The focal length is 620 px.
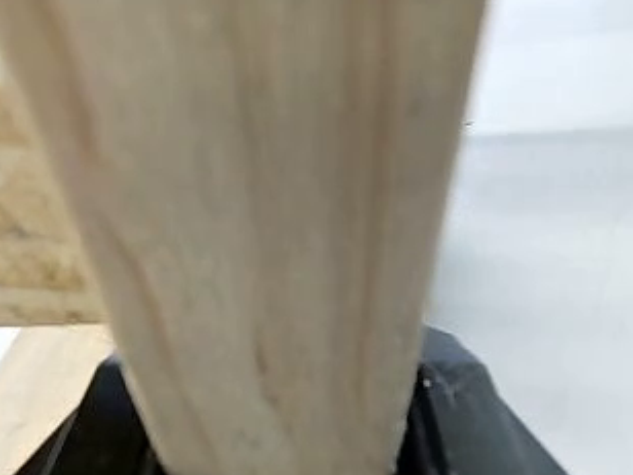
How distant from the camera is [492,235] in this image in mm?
264

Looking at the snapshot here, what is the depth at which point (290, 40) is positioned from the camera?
36 mm

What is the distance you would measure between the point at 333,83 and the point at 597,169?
29.2 centimetres

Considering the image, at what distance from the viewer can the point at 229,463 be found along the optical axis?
0.06 metres

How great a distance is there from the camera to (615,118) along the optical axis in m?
0.34

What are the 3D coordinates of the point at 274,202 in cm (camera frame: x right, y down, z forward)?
(-0.3, -0.2, 4.2)

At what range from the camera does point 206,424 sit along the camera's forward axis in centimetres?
5.5

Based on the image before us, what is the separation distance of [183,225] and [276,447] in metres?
0.03

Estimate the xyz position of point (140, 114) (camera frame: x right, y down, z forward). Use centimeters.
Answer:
(-1.0, -0.7, 3.8)

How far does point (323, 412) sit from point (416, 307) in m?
0.01

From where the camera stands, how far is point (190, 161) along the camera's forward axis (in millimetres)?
40

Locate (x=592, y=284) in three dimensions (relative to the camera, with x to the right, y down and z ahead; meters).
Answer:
(0.103, 0.018, 0.233)

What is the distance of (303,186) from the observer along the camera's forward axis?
4.1cm

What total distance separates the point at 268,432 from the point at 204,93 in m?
0.03

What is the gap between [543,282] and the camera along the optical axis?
0.777ft

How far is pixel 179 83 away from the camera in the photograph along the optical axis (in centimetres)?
3.7
